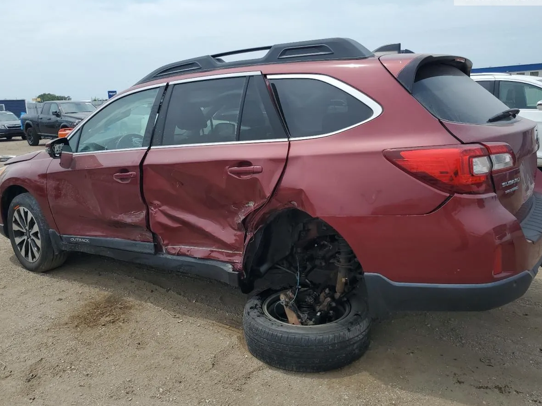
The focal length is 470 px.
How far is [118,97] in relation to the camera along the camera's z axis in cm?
390

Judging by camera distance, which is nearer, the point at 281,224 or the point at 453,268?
the point at 453,268

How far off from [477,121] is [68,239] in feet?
11.2

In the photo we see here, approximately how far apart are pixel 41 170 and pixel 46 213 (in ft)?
1.29

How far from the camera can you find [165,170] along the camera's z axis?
3286 millimetres

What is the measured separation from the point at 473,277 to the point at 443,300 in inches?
7.7

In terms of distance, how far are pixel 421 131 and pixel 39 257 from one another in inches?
146

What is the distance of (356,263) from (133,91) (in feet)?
7.47

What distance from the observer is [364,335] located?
277cm

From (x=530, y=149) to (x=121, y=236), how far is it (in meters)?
2.99

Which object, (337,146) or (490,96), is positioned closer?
(337,146)

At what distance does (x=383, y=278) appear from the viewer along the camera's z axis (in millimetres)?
2479

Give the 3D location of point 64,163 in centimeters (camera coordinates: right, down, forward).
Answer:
(-177, -34, 400)

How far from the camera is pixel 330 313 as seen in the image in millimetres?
3012

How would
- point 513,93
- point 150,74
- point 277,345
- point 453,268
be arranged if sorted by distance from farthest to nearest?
point 513,93
point 150,74
point 277,345
point 453,268

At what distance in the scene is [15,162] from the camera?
15.3 feet

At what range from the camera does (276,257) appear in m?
3.14

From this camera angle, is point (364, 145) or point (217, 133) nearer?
point (364, 145)

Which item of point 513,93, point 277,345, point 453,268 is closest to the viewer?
point 453,268

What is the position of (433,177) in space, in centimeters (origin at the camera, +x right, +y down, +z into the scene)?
(79, -13, 229)

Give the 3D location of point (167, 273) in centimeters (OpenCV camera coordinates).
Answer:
(-97, 67, 441)

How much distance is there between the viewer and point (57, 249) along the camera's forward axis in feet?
14.3

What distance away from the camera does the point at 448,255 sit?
2305 mm
